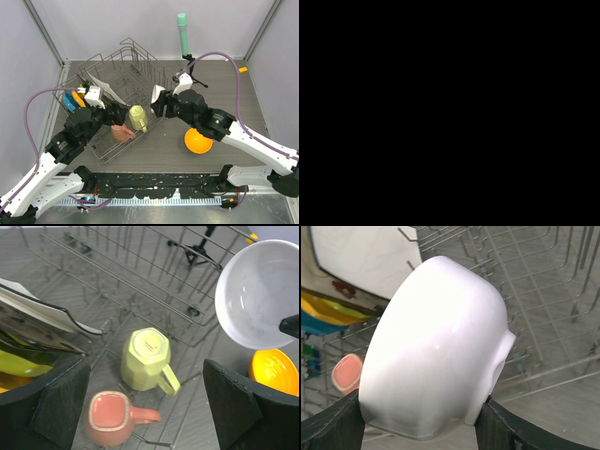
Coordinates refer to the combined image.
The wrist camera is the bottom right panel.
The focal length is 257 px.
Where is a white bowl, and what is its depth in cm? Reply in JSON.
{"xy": [434, 344], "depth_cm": 10.9}
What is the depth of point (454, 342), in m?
0.111
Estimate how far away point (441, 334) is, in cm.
10.9
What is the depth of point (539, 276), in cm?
43.6
